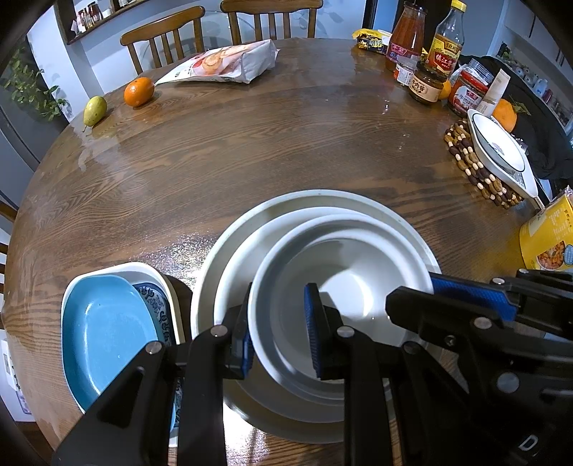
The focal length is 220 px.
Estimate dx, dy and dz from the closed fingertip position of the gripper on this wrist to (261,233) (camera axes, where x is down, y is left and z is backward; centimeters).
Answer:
(-3.5, 1.3, 1.5)

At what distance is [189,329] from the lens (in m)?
0.147

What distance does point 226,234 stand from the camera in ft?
0.386

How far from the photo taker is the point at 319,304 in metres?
0.097

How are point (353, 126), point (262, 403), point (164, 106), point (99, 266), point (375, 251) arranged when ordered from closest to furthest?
point (262, 403)
point (375, 251)
point (99, 266)
point (353, 126)
point (164, 106)

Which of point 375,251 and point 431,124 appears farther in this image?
point 431,124

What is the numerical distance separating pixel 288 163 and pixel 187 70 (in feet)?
0.971

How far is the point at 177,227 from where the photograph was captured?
0.184m

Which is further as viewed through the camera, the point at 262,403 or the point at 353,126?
the point at 353,126

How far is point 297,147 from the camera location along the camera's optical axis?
0.225 meters

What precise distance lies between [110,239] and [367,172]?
28.4 centimetres

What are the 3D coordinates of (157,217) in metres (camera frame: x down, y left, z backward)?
(-0.017, 0.128, -0.189)

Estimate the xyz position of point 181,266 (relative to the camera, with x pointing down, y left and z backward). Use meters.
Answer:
(0.027, 0.090, -0.169)

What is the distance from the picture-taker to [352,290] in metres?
0.130

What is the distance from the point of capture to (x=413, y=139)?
0.241 metres

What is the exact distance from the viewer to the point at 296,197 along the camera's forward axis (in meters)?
0.128

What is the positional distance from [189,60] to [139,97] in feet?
0.552

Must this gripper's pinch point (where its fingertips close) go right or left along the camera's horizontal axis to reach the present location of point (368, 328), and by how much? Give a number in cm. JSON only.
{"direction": "right", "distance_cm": 4.9}

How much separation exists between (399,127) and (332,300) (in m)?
0.256

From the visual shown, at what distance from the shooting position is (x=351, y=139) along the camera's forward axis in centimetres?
23.3

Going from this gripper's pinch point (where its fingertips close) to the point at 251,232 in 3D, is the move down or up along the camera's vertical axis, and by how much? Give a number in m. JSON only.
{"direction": "up", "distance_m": 0.036}

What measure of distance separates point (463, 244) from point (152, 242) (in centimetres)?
31.3

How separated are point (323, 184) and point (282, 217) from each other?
0.101 m

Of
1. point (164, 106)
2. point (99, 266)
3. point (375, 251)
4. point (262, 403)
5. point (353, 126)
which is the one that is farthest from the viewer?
point (164, 106)

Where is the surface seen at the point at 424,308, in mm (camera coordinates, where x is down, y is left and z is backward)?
(29, -54, -71)

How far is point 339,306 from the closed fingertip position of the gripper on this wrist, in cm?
3.5

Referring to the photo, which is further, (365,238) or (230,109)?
(230,109)
